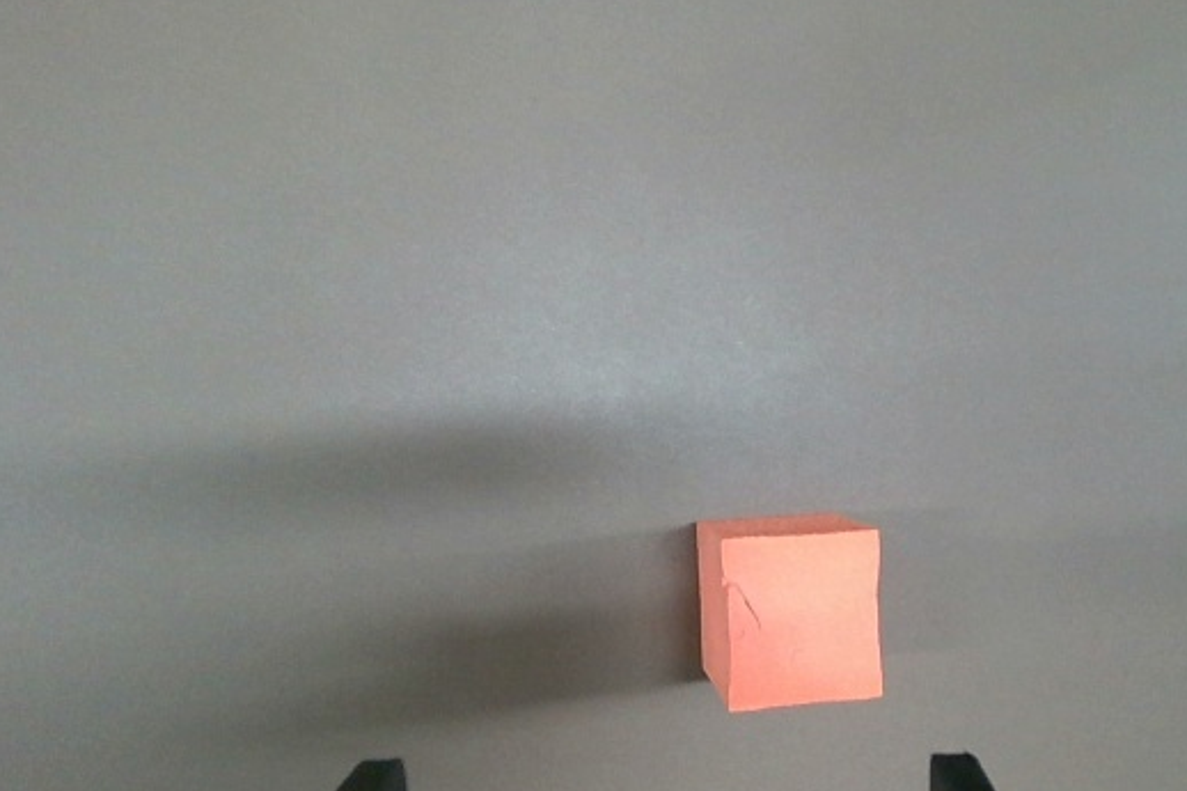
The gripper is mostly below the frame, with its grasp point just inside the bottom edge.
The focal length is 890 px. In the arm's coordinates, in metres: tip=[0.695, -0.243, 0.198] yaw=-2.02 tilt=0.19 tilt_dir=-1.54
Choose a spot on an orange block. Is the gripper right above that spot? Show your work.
Orange block: pixel (787, 583)
Spot straight below the gripper: (616, 588)
Error right in the image ≈ 0.056 m
Error up in the image ≈ 0.009 m
Image right, in the arm's axes = (cos(yaw), sin(yaw)) = (cos(-2.02), sin(-2.02)) = (-0.434, -0.901)
Image up, in the arm's axes = (-sin(yaw), cos(yaw)) = (0.901, -0.434)
Move = error right · image right + error up · image up = 0.056 · (-0.434, -0.901) + 0.009 · (0.901, -0.434) = (-0.016, -0.054) m
New position = tip + move = (0.695, -0.243) + (-0.016, -0.054) = (0.679, -0.297) m
Length of the move = √((-0.016)² + (-0.054)²) = 0.056 m
Lined up (within 0.02 m)? 0.056 ≥ 0.02, so no
